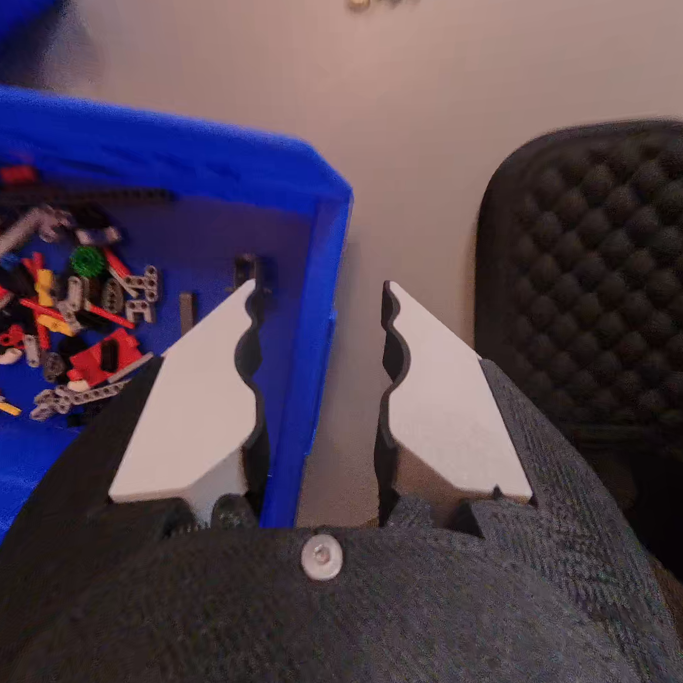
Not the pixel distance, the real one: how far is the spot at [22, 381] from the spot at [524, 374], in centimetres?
Roughly 33.9 centimetres

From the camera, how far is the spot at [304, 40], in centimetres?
Roughly 18.8 centimetres

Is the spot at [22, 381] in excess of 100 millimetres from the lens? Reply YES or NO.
YES

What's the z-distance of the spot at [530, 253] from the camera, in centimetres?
Roughly 19.0 centimetres

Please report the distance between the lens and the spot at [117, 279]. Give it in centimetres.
Roughly 22.0 centimetres

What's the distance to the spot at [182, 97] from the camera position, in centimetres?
Roughly 19.9 centimetres

